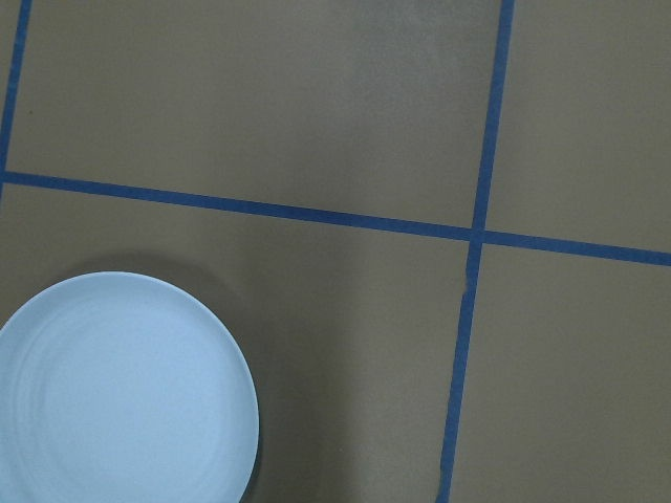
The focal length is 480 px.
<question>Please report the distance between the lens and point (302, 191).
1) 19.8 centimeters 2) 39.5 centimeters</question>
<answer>2</answer>
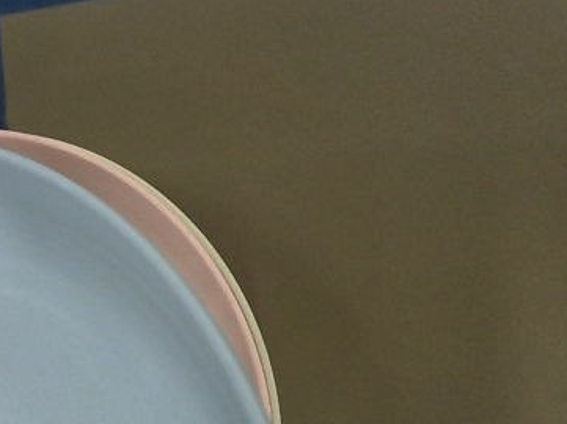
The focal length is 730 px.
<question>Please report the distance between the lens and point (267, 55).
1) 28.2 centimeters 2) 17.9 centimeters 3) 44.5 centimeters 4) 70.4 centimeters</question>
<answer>1</answer>
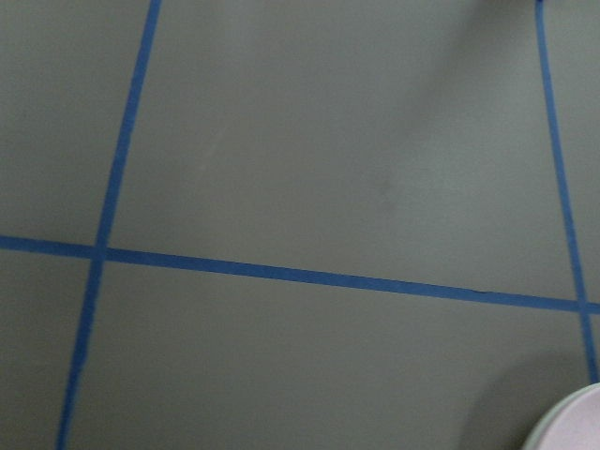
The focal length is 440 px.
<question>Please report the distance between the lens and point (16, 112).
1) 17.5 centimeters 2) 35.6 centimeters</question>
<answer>2</answer>
